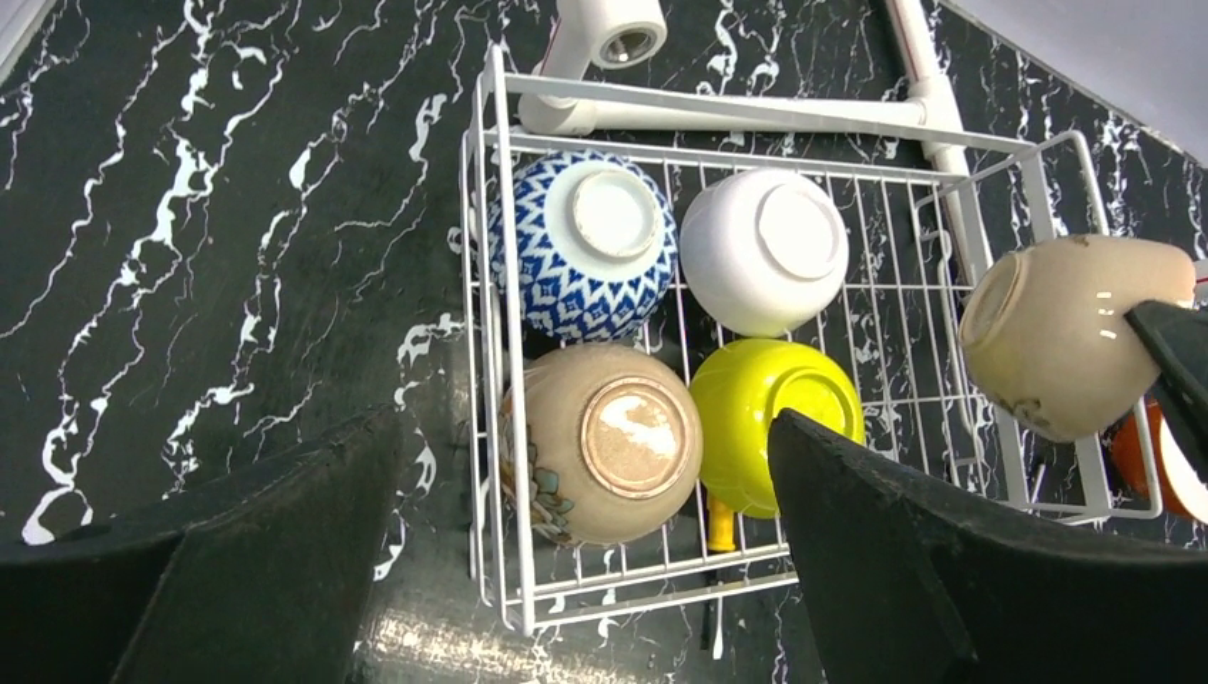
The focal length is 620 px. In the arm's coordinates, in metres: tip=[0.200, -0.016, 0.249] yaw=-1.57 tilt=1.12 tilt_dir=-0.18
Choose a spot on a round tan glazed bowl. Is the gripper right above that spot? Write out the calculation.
Round tan glazed bowl: pixel (1059, 364)
Where the gripper would land: (451, 454)
Offset right in the image ≈ 0.268 m
Offset up in the image ≈ 0.041 m
Image right, in the arm's axes = (cos(yaw), sin(yaw)) = (cos(-1.57), sin(-1.57)) = (0.001, -1.000)
Image up, in the arm's axes = (-sin(yaw), cos(yaw)) = (1.000, 0.001)
Move = offset right × image right + offset up × image up = 0.268 × (0.001, -1.000) + 0.041 × (1.000, 0.001) = (0.041, -0.268) m
Goal = tip + move = (0.200, -0.016) + (0.041, -0.268) = (0.241, -0.284) m
Distance to move = √(0.041² + (-0.268)²) = 0.271 m
Lined up (within 0.02 m)? 0.271 ≥ 0.02, so no
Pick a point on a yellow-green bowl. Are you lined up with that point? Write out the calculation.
Yellow-green bowl: pixel (761, 376)
Where the gripper would land: (451, 454)
Offset right in the image ≈ 0.157 m
Offset up in the image ≈ 0.042 m
Image right, in the arm's axes = (cos(yaw), sin(yaw)) = (cos(-1.57), sin(-1.57)) = (0.001, -1.000)
Image up, in the arm's axes = (-sin(yaw), cos(yaw)) = (1.000, 0.001)
Move = offset right × image right + offset up × image up = 0.157 × (0.001, -1.000) + 0.042 × (1.000, 0.001) = (0.042, -0.157) m
Goal = tip + move = (0.200, -0.016) + (0.042, -0.157) = (0.242, -0.173) m
Distance to move = √(0.042² + (-0.157)²) = 0.163 m
Lined up (within 0.02 m)? 0.163 ≥ 0.02, so no
